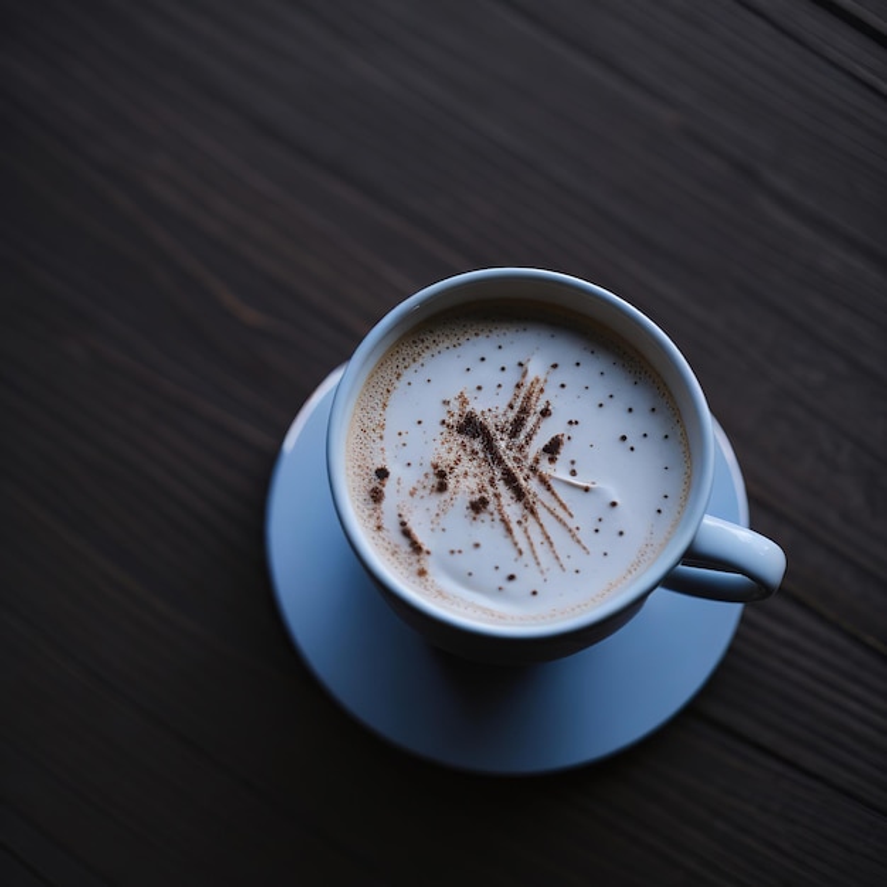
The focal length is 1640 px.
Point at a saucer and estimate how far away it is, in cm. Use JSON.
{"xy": [466, 690], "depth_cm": 43.2}
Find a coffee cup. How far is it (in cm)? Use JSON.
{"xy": [532, 468], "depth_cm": 40.1}
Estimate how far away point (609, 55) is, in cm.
48.9
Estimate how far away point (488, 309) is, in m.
0.417
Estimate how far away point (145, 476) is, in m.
0.467
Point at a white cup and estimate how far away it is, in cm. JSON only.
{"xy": [676, 561], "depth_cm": 37.9}
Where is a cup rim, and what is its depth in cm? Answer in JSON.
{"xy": [632, 584], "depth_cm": 38.1}
